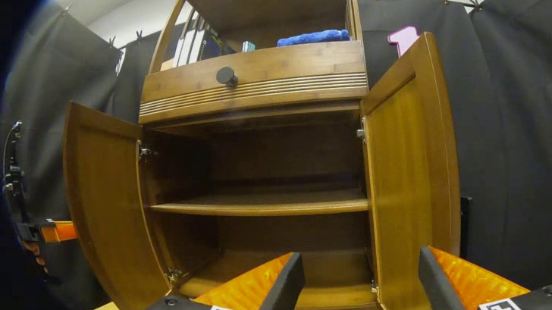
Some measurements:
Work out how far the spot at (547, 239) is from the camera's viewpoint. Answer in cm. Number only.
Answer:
37.9
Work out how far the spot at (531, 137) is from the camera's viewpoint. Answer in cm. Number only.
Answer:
49.5
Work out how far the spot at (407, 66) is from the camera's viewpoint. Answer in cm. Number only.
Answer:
19.3
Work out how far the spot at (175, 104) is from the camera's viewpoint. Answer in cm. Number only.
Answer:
44.9
